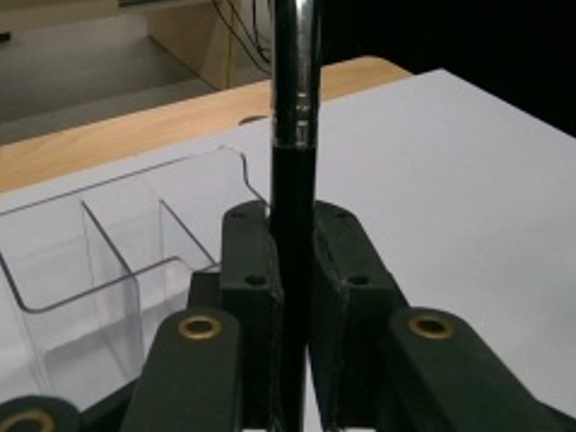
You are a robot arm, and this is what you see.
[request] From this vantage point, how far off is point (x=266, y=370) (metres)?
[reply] 0.078 metres
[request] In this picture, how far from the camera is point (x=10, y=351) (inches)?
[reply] 10.8 inches
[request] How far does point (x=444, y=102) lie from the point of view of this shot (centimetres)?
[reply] 57.7 centimetres
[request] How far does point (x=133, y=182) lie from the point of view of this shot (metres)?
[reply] 0.248 metres
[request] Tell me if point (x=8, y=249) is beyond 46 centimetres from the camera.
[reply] no
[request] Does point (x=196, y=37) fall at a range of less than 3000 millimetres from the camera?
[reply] yes
